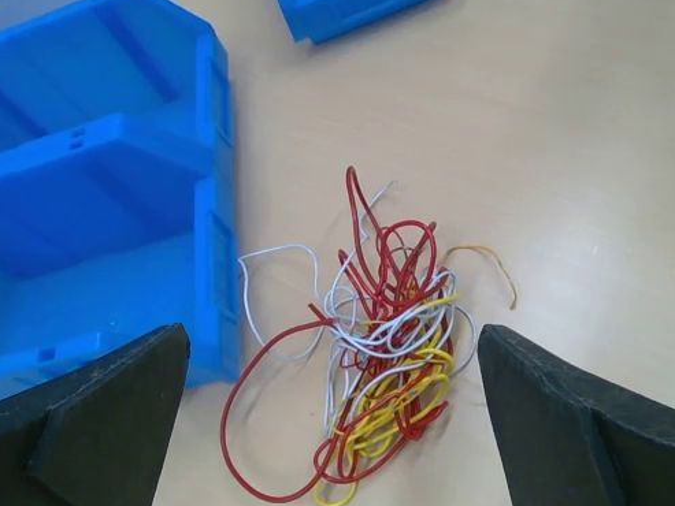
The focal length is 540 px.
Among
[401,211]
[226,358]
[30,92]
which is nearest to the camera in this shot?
[226,358]

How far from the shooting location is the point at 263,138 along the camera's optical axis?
45.7cm

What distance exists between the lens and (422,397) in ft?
1.040

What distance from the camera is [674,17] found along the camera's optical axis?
0.393m

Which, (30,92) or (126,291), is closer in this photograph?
(126,291)

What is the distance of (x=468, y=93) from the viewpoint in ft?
1.361

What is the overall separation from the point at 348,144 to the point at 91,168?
18.6 cm

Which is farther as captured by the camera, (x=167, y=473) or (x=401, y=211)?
(x=401, y=211)

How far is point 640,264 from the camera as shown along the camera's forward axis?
0.317 m

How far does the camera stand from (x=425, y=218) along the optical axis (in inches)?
14.77

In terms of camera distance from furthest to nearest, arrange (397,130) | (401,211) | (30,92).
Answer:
(30,92)
(397,130)
(401,211)

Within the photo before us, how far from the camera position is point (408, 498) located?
0.294 meters

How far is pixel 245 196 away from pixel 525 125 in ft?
0.718

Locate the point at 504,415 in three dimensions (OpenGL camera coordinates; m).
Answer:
(0.040, -0.039, -0.127)

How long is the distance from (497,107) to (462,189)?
0.248ft

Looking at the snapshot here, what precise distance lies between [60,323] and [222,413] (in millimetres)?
166

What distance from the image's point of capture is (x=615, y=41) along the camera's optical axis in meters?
0.398

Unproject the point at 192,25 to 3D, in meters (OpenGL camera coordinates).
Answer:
(-0.118, 0.185, -0.444)

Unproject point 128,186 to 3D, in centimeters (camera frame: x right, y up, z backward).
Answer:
(-14.4, 4.5, -37.4)

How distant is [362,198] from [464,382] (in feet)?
0.503

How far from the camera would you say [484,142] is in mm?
390

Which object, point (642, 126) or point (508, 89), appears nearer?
point (642, 126)

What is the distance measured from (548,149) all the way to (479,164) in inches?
1.87
